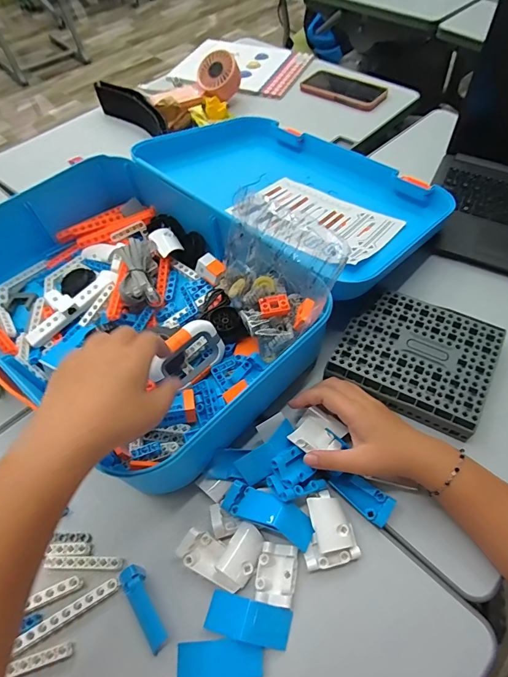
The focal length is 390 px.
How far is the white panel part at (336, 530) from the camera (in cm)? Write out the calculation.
Endpoints: (326, 489), (326, 570)
Actual size ≈ 7.5 cm
Apparent size = 570 - 489 = 81 px
Depth = focal length · actual size / apparent size = 390 · 7.5 / 81 = 36.1 cm
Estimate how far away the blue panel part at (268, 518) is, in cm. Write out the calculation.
Endpoints: (226, 492), (312, 536)
Actual size ≈ 8.9 cm
Apparent size = √((312 - 226)² + (536 - 492)²) = 97 px
Depth = focal length · actual size / apparent size = 390 · 8.9 / 97 = 35.8 cm
